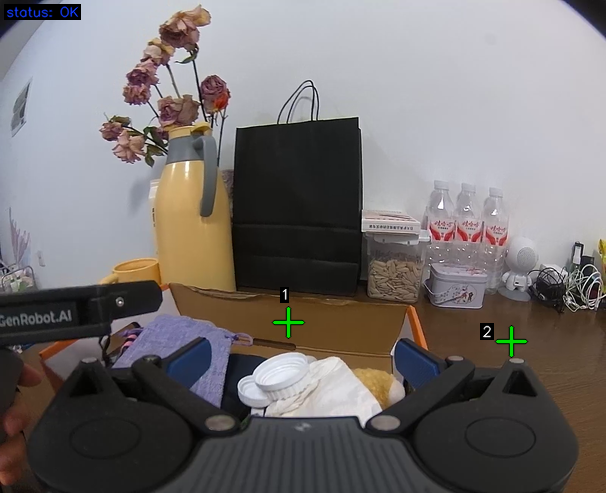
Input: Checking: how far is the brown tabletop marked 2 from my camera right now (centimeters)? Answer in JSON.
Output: {"answer_cm": 32.9}
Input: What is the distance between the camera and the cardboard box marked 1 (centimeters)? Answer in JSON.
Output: {"answer_cm": 34.3}
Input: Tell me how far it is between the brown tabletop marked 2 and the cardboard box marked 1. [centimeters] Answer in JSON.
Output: {"answer_cm": 33.3}
